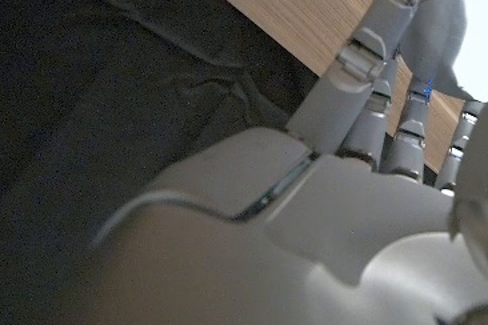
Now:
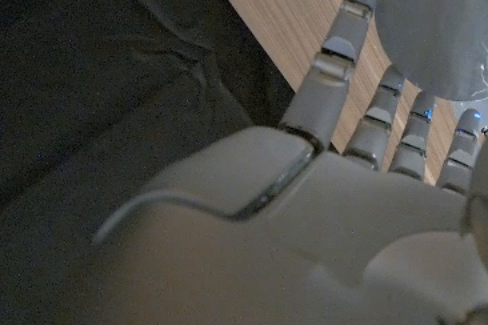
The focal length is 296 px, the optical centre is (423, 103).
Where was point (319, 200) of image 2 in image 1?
on the gripper
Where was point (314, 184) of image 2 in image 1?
on the gripper
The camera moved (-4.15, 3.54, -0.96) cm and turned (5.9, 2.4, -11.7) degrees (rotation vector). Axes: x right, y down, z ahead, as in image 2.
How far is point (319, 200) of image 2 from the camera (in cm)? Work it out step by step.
In image 1: it moves with the camera, so can't triangulate
Depth by eye ≈ 6.1 cm
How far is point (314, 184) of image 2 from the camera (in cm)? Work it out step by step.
In image 1: it moves with the camera, so can't triangulate
Depth by eye ≈ 6.3 cm
